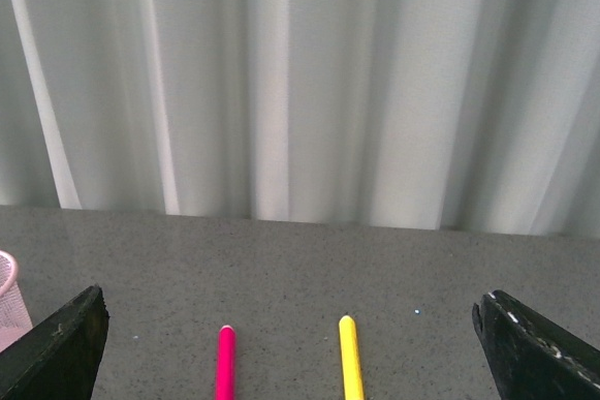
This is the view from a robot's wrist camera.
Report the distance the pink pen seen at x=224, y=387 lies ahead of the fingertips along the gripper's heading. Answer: 17.8 cm
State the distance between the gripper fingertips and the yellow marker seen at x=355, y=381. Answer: 31.9 cm
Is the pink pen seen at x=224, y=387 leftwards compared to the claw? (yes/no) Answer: Yes
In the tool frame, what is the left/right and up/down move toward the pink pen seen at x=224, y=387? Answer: Left by 3.0 cm / down by 25.4 cm
